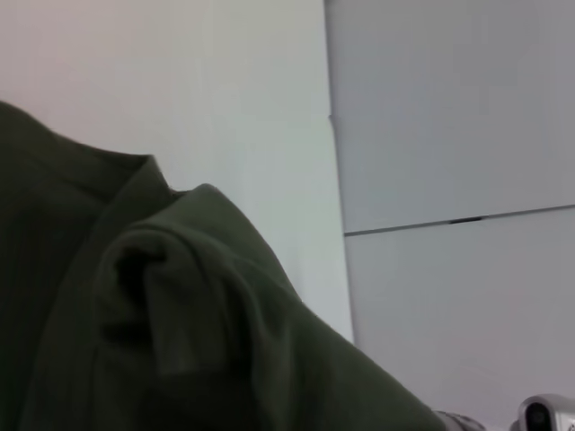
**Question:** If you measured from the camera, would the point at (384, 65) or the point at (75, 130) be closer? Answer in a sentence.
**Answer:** I'd say the point at (75, 130).

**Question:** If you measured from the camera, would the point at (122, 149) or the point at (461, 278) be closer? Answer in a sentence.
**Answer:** I'd say the point at (122, 149).

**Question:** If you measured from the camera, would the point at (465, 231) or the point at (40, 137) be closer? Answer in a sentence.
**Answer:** I'd say the point at (40, 137).

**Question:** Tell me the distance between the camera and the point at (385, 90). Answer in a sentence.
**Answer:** I'd say 0.811m.

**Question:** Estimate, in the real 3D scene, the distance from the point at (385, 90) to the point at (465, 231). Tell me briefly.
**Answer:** About 0.237m, straight-line.

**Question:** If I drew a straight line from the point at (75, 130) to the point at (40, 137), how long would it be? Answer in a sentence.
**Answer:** It comes to 0.030m.

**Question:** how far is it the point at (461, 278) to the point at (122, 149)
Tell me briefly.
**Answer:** About 0.550m, straight-line.

